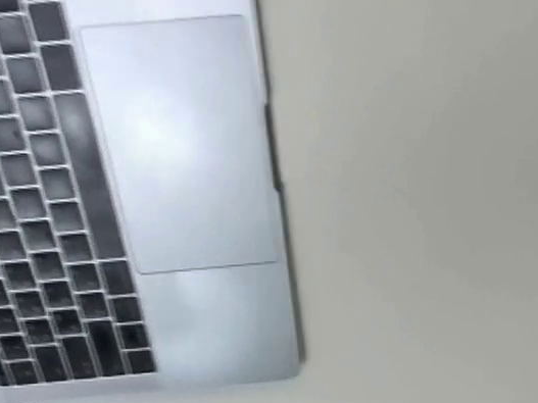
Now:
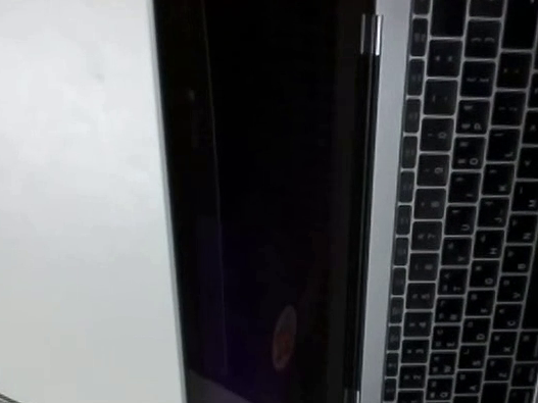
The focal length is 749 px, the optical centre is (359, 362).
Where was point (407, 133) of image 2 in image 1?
out of view
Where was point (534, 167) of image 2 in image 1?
[29, 80]
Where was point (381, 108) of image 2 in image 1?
out of view
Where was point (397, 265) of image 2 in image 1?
out of view
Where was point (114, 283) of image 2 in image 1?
out of view
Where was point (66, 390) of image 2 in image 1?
out of view
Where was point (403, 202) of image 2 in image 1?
out of view
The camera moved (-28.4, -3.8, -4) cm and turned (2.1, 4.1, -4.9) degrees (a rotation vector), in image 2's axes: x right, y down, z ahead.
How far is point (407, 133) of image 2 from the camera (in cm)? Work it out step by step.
In image 1: out of view, so can't triangulate
Depth by eye ≈ 40.4 cm
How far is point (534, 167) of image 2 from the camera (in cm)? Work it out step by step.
In image 1: (29, 80)
Lens distortion: small
Without the rotation = (29, 80) rotated by (-2.1, -4.1, 4.9) degrees = (-7, 72)
Shift in x = -7 - 534 = -541 px
Pixels from centre = -7 - 359 = -366 px
Depth = (focal length * move right - pixels from centre * move ahead) / shift = (749 * (-28.4) - (-366) * (-4)) / (-541) = (-21271.6 - 1464) / (-541) = -22735.6 / (-541) = 42.0 cm
